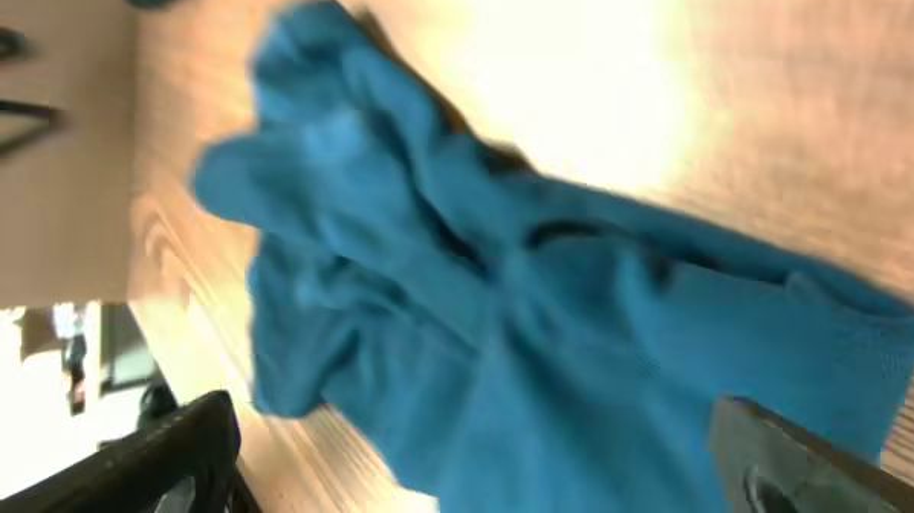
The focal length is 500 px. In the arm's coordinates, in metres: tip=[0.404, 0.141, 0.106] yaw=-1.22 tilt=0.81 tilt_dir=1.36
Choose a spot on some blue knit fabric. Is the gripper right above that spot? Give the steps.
Blue knit fabric: at (525, 319)
Going straight down, the gripper lands at: (675, 333)
Error right in the image ≈ -0.061 m
Error up in the image ≈ -0.003 m
Image right, in the arm's axes = (cos(yaw), sin(yaw)) = (cos(-1.22), sin(-1.22)) = (0.344, -0.939)
Image up, in the arm's axes = (-sin(yaw), cos(yaw)) = (0.939, 0.344)
Move = error right · image right + error up · image up = -0.061 · (0.344, -0.939) + (-0.003) · (0.939, 0.344) = (-0.024, 0.056) m
Target = tip + move = (0.404, 0.141) + (-0.024, 0.056) = (0.380, 0.197) m
Length of the move = √((-0.024)² + 0.056²) = 0.061 m
Lined up (within 0.02 m)? 0.061 ≥ 0.02, so no
